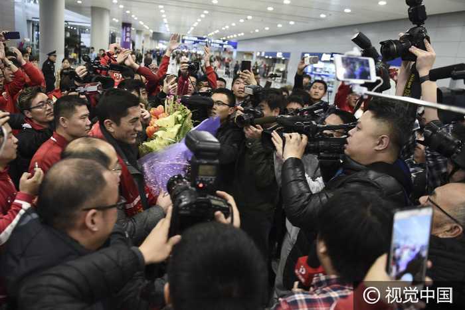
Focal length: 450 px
How far does the bouquet of flowers at x=167, y=125 lie from the point of view of this shot in feet? Format: JSON
=> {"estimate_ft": 5.9}
What distance is the purple flower wrapping at x=171, y=159 from the camera at in feet? Format: JSON
=> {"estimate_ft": 5.2}
Can you tell how far the spot at pixel x=250, y=145 is from the camera in feet? Format: JSON
=> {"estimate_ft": 6.7}
Q: distance between the purple flower wrapping at x=171, y=159 and the video camera at x=198, y=186 in feet? Format: JSON
=> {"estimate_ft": 1.5}
Is the smartphone at x=410, y=244 in excess of 6 feet from the lens? Format: JSON
=> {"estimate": false}
The video camera at x=198, y=186 — depth in feet? Format: JSON
=> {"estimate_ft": 3.7}
Find out if the spot at pixel x=85, y=204 is farther than 2 feet from the camera
Format: JSON
=> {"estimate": true}
